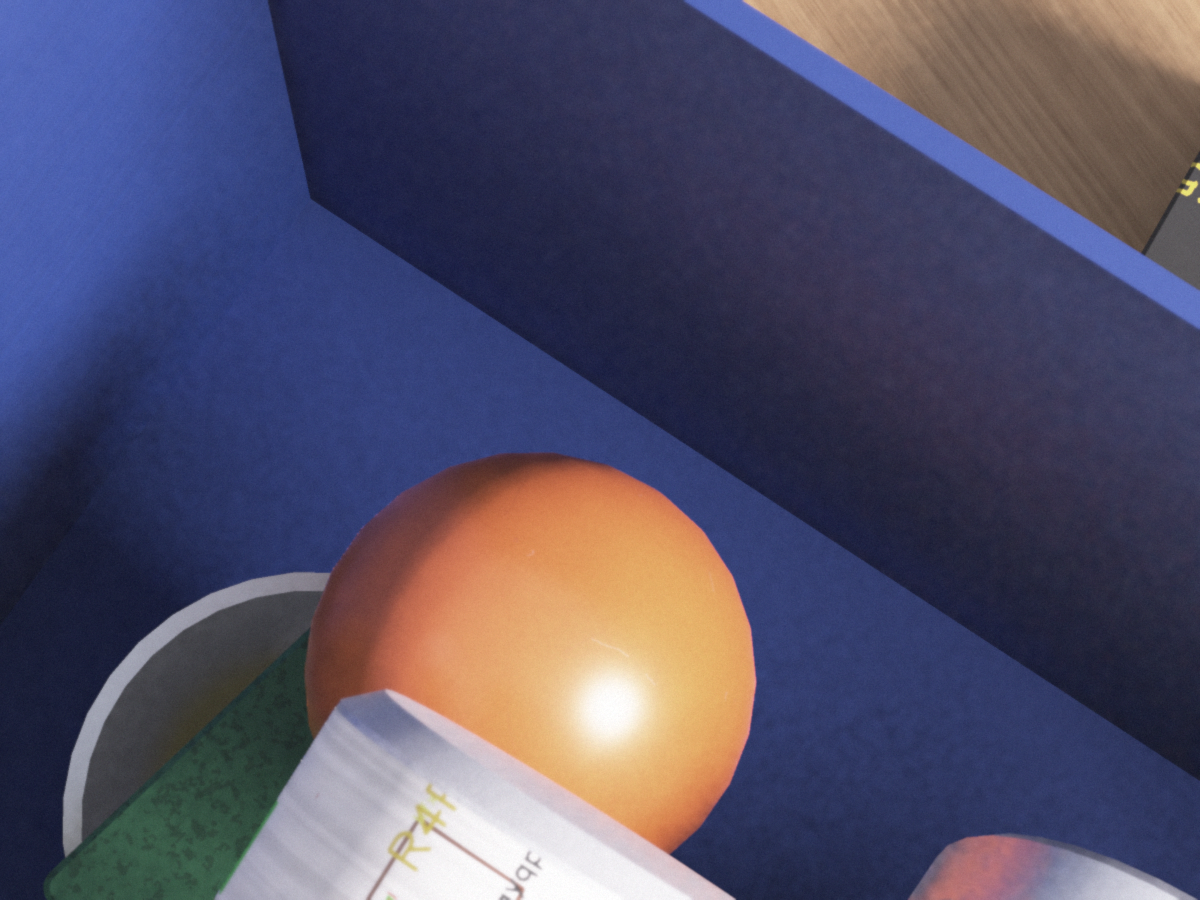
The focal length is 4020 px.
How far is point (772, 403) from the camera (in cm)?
65.8
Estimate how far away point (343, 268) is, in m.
0.728
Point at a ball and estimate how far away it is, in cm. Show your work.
Pixel: (551, 632)
Endpoints: (337, 562), (753, 697)
Apparent span = sqrt((753 - 337)^2 + (697 - 562)^2) = 437 px
True span ≈ 6.4 cm
Depth = focal length * true span / apparent span = 4020 * 6.4 / 437 = 58.9 cm
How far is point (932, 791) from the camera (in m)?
0.705
